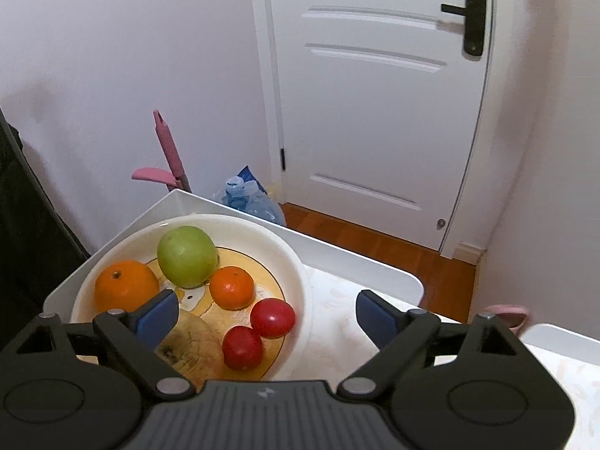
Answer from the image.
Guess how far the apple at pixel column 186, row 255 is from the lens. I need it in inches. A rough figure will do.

10 inches

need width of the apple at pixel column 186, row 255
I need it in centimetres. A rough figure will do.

5 centimetres

